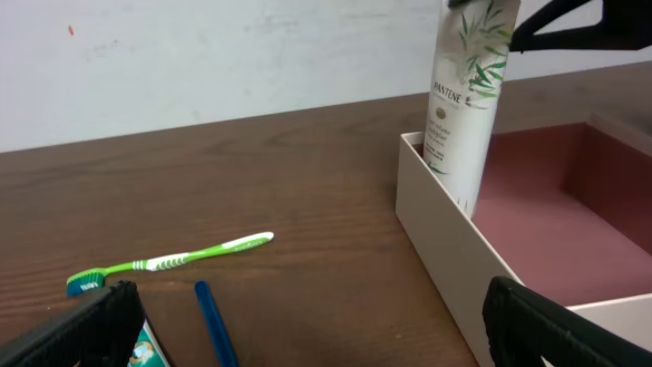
Which half of a non-mirrored copy of this photo contains the white plastic tube, left or right?
(a) left
(b) right
-> b
Within the frame, could more equal-width items be lined up side by side to the right of the white plastic tube than to its left?
(a) no
(b) yes
-> a
